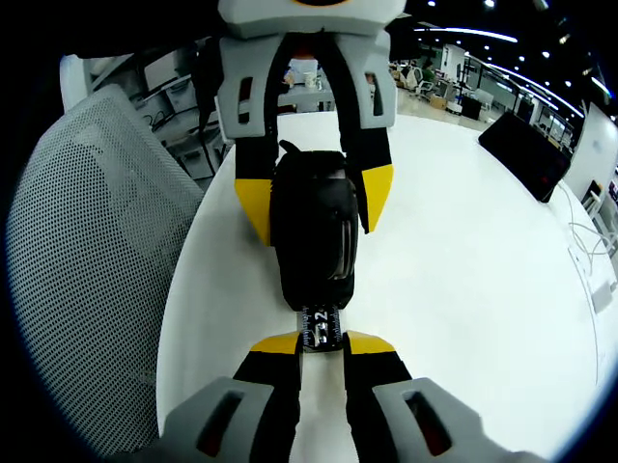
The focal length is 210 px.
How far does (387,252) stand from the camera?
0.167 m

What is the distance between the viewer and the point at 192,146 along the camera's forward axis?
109.1 cm

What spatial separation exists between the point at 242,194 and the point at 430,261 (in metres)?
0.156

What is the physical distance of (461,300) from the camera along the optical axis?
134 millimetres

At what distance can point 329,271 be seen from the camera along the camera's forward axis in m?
0.102

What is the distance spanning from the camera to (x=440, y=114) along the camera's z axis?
2576 mm

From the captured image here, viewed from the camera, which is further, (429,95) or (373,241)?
(429,95)

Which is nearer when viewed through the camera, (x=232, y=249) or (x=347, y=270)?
(x=347, y=270)

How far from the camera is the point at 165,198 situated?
18.3cm

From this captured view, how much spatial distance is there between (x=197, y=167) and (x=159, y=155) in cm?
124.3

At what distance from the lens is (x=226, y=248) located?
0.572 ft

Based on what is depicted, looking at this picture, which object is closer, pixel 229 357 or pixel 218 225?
pixel 229 357

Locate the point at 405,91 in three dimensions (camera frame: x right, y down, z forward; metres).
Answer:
(1.993, -3.316, 3.466)

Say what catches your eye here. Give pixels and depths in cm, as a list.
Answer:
- blade (321, 325): 11.7 cm

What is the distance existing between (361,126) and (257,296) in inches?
5.29

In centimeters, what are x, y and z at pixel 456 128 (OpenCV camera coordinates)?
(36.8, -28.8, 39.4)

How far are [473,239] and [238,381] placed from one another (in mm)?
231

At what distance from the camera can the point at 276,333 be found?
128 mm
